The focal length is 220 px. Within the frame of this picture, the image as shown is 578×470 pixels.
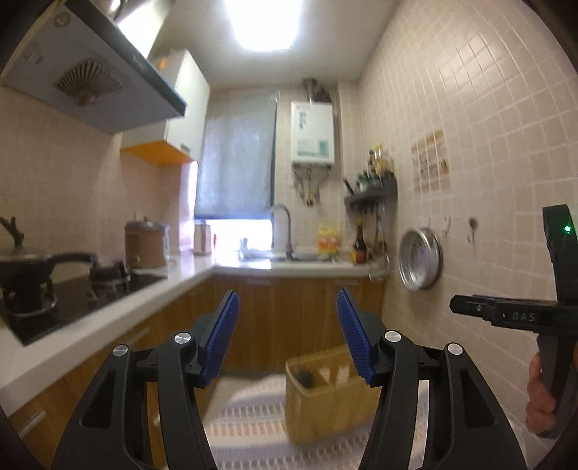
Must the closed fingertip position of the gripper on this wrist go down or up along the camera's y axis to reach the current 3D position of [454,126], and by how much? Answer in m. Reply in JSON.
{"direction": "up", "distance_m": 0.442}

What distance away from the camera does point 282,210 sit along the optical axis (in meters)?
1.778

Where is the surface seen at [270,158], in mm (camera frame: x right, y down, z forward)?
(-156, -667, 1757)

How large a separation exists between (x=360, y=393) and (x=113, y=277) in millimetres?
929

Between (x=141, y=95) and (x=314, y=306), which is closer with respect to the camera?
(x=141, y=95)

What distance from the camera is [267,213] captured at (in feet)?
5.872

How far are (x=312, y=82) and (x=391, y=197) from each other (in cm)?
129.9

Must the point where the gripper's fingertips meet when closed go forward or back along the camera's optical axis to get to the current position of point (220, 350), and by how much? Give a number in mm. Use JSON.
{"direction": "back", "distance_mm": 48}

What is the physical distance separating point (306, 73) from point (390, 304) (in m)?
1.885

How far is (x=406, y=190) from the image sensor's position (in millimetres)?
1001

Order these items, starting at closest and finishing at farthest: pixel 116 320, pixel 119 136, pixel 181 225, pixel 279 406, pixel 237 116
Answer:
pixel 279 406
pixel 116 320
pixel 119 136
pixel 181 225
pixel 237 116

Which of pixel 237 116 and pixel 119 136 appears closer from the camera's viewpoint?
pixel 119 136

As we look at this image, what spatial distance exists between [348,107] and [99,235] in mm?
1987

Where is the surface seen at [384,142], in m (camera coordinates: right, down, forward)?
(0.592, -0.600, 1.209)

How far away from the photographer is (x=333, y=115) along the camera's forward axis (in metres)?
1.649

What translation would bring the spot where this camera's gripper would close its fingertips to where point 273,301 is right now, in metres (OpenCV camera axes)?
(-0.095, 0.324, 1.123)

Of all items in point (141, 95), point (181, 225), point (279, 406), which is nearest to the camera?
point (279, 406)

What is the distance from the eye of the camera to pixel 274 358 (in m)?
1.287

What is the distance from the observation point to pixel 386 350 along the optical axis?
7.0 cm

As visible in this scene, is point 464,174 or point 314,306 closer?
point 464,174

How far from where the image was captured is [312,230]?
1795mm

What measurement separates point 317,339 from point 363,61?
205.9 cm

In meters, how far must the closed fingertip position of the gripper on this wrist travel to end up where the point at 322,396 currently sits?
0.197

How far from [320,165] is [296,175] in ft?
0.709

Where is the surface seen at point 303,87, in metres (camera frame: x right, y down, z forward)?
(0.131, -1.388, 1.699)

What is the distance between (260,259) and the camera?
59.87 inches

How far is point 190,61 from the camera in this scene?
1026 millimetres
